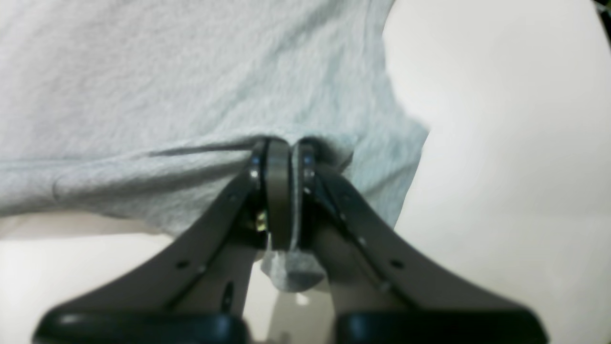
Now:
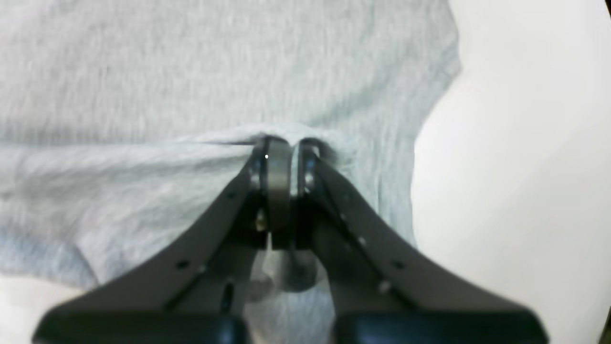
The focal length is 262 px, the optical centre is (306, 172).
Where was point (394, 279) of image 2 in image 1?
on the gripper
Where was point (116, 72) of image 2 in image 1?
[162, 29]
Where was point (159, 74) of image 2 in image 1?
[189, 25]
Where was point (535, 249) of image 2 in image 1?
[511, 106]
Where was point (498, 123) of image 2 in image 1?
[448, 14]
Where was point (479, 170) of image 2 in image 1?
[439, 51]
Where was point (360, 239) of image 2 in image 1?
on the gripper
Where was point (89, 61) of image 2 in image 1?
[146, 25]
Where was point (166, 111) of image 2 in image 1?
[194, 45]
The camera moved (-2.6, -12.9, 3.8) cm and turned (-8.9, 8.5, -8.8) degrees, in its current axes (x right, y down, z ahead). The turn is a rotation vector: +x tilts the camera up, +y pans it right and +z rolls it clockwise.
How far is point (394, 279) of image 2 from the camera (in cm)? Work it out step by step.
In image 1: it moves with the camera, so can't triangulate
Estimated depth ~ 5.4 cm
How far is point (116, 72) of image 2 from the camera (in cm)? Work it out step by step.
In image 1: (162, 29)
Lens distortion: small
With the camera's turn undone = (162, 29) rotated by (8.9, -8.5, 8.8) degrees = (118, -78)
Disparity in y = -78 - 72 = -150 px
Pixels from centre = -78 - 172 = -250 px
Depth = (focal length * move down - pixels from centre * move ahead) / disparity = (262 * (-12.9) - (-250) * 3.8) / (-150) = (-3379.8 - (-950)) / (-150) = -2429.8 / (-150) = 16.2 cm
